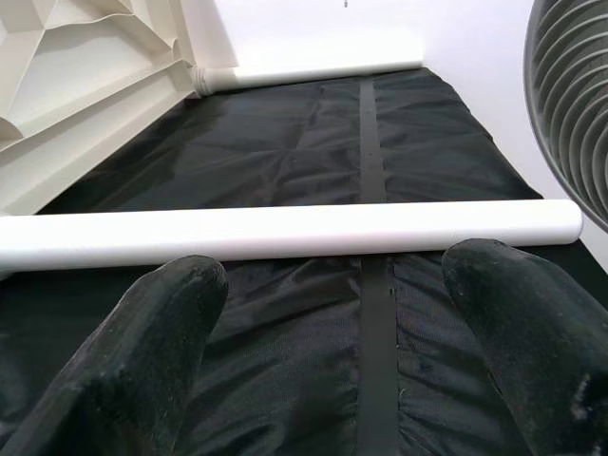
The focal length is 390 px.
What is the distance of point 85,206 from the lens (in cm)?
32.0

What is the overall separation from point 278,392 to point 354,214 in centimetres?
11.4

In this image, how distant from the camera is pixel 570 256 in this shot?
0.733ft

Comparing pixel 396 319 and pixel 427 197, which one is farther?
pixel 427 197

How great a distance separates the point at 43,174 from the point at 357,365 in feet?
1.043

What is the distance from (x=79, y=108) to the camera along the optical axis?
1.253 ft

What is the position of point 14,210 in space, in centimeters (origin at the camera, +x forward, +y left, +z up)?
(30.0, 22.6, 1.0)

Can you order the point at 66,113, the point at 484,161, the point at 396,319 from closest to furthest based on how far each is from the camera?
the point at 396,319 < the point at 484,161 < the point at 66,113

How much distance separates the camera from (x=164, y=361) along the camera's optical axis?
0.068m

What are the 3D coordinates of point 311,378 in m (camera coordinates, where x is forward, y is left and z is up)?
(0.164, -0.003, -0.066)

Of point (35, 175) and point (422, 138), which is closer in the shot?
point (35, 175)

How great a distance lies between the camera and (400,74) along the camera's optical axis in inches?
24.05

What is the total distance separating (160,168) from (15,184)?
11.7 centimetres

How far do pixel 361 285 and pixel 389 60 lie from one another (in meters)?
0.530

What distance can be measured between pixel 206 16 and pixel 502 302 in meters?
0.691

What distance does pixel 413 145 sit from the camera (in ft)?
1.205

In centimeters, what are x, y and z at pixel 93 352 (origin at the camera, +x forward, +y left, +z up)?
(6.0, 3.3, -2.0)

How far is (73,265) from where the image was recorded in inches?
9.44

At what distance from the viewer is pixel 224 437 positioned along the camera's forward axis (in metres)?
0.150

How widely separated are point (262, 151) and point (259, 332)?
243 millimetres

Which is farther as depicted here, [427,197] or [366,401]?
[427,197]

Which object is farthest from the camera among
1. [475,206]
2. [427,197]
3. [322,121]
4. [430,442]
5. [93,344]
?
[322,121]

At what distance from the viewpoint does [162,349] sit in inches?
2.67
